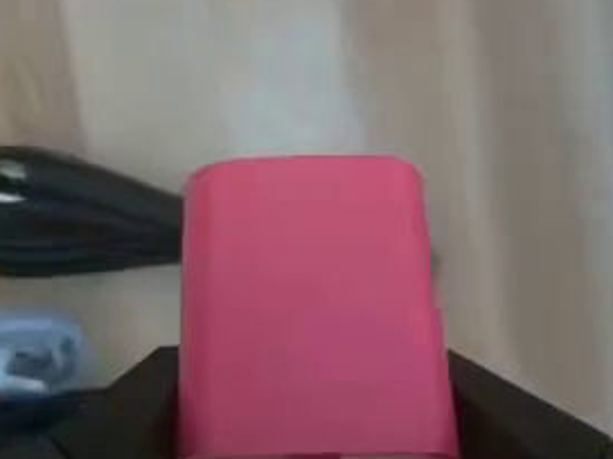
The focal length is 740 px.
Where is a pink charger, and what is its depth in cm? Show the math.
Position in the image: (314, 392)
Opposite edges: (180, 393), (450, 385)
Span in pixels = sqrt((450 - 180)^2 + (393 - 385)^2) = 270 px
Actual span: about 3.2 cm
Distance = focal length * actual span / span in pixels = 740 * 3.2 / 270 = 8.8 cm
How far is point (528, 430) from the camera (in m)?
0.077
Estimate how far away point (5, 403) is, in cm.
21.0
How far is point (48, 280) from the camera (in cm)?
22.8
